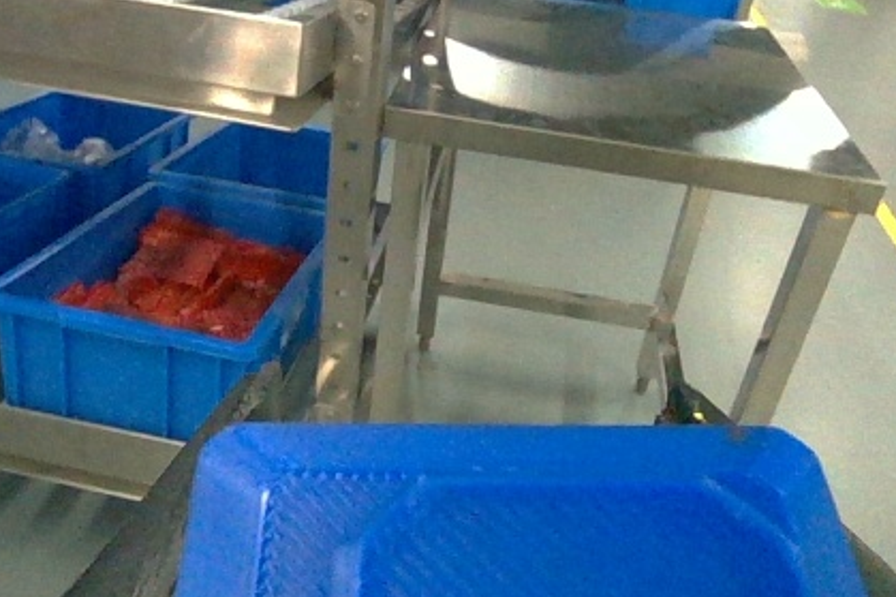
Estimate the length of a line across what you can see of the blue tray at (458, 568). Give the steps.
Actual size: about 5.1 cm
Endpoints: (180, 568), (856, 568)
Apparent size = 856 - 180 = 676 px
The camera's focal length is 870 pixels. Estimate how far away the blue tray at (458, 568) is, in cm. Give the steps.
Depth = focal length * actual size / apparent size = 870 * 5.1 / 676 = 6.6 cm
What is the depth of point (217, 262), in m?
1.363
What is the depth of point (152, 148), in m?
1.731
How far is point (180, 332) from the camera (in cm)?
100.3
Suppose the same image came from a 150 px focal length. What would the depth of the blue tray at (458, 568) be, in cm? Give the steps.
Depth = focal length * actual size / apparent size = 150 * 5.1 / 676 = 1.1 cm
